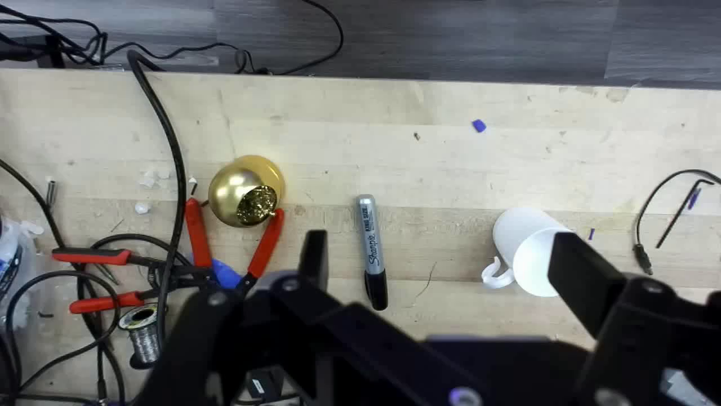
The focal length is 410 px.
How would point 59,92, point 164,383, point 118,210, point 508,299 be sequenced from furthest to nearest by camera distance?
point 508,299 → point 118,210 → point 59,92 → point 164,383

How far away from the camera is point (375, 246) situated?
458mm

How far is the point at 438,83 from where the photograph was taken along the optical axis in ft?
1.385

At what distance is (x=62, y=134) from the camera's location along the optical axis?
437 mm

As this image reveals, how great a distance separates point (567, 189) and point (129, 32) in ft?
4.110

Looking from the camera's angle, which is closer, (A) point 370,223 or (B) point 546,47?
(A) point 370,223

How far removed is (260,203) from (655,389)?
372 millimetres

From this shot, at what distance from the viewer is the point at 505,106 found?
429 millimetres

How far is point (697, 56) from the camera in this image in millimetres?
1219

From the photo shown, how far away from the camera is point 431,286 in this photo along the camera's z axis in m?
0.496

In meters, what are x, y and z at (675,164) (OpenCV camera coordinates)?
(0.337, -0.042, 0.447)

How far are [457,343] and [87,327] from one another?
1.811ft

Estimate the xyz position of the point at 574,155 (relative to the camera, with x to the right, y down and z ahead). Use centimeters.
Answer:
(22.7, -5.2, 44.5)

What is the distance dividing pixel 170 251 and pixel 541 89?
432 millimetres

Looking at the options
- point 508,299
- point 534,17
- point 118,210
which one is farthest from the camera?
point 534,17

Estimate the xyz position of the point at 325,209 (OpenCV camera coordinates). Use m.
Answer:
(-0.042, 0.006, 0.465)

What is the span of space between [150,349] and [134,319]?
0.128 feet

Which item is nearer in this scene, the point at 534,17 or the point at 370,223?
the point at 370,223

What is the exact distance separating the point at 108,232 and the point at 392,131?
34.0cm

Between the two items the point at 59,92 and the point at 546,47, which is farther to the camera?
the point at 546,47

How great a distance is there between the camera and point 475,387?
0.235 feet

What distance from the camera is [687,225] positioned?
0.470 meters

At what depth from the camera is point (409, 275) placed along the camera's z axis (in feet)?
1.614
